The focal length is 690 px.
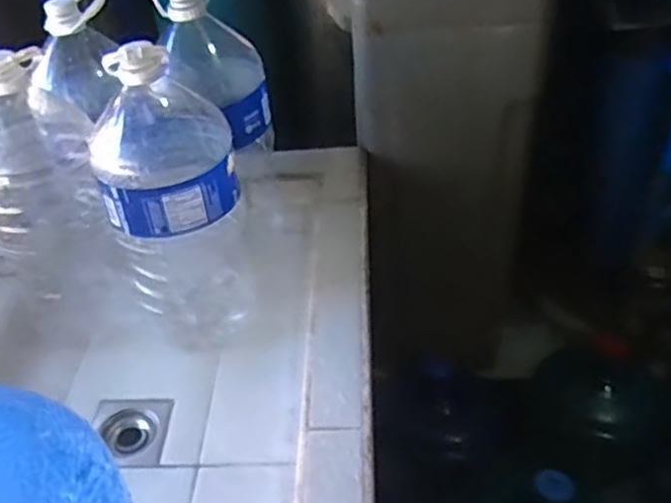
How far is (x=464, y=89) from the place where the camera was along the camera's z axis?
1.131 m

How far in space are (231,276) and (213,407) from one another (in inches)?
8.97

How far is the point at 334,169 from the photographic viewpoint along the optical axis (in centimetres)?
117.1

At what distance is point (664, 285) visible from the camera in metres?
1.377

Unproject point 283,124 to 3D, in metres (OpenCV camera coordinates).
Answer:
(-0.121, -0.292, 1.582)

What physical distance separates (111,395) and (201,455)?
161 millimetres

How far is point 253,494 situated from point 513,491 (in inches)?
26.23

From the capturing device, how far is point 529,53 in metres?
1.103

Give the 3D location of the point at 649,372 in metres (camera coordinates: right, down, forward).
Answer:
(0.613, 0.237, 1.388)

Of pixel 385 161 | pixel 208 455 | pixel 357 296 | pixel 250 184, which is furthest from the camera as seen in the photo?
pixel 385 161

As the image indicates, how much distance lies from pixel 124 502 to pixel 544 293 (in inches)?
54.50

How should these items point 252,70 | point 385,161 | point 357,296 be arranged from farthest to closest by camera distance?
point 385,161
point 252,70
point 357,296

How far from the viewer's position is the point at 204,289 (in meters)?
1.015

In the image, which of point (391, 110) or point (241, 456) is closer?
point (241, 456)

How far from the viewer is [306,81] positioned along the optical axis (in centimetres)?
152.5

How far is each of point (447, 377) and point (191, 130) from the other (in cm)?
69.1

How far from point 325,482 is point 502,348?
901 millimetres

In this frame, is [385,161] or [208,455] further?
[385,161]

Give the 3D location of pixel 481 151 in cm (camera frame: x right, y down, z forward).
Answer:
(25.6, -17.6, 123.8)

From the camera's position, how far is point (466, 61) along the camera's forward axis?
108.9cm

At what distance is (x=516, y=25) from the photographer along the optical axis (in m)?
1.028

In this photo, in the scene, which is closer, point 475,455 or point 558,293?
point 475,455

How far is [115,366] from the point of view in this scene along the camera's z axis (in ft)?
3.024
